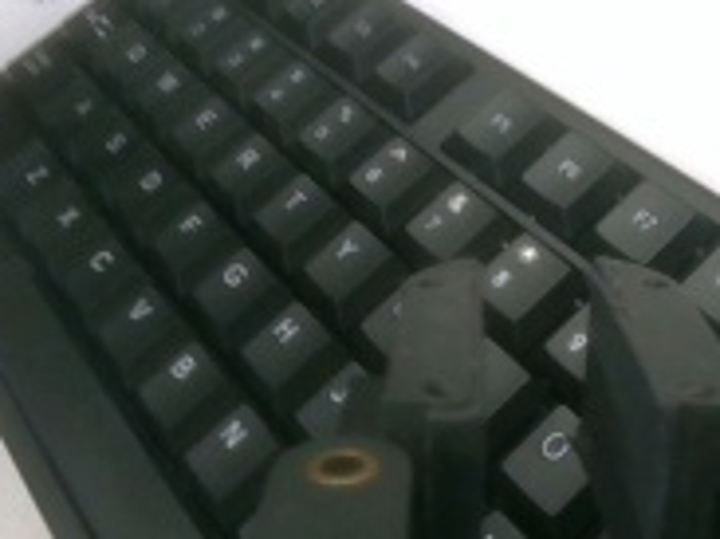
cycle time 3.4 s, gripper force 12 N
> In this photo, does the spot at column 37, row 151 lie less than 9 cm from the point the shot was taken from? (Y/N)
N
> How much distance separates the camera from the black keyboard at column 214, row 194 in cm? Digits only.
19.1
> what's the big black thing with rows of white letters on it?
a computer keyboard
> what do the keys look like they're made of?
They look like black plastic.
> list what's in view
keyboard, dark gripper fingers, white surface
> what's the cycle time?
The cycle time is 3.4 s.
